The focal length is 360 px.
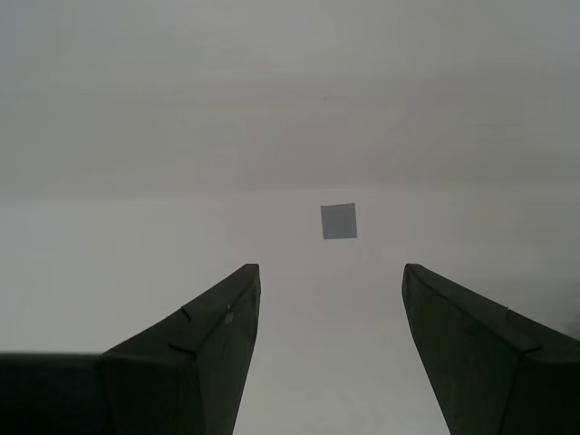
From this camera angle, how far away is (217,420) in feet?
0.224

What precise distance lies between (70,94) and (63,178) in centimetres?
6.1

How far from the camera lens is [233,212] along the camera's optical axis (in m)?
0.244

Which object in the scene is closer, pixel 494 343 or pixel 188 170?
pixel 494 343

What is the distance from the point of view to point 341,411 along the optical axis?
227 millimetres

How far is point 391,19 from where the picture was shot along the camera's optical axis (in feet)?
0.866

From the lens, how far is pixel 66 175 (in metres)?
0.245

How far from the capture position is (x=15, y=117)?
24.9cm

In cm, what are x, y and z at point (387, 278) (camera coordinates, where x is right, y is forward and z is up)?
(6.1, 24.1, -3.9)

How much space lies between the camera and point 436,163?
25.1 cm

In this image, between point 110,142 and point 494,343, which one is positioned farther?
point 110,142

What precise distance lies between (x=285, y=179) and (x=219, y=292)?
6.77 inches

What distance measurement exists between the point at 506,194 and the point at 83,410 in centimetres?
27.5

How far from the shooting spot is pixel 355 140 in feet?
0.827

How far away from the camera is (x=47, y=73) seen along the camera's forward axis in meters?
0.254

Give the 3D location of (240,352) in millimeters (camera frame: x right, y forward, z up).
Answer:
(-13, 81, -30)

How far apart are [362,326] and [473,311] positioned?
0.566ft

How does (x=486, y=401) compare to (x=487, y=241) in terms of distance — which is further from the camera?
(x=487, y=241)

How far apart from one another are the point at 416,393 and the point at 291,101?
0.708 ft

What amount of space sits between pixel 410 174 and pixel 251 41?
0.495ft

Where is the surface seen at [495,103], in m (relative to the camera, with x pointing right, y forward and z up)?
(0.144, 0.257, 0.085)
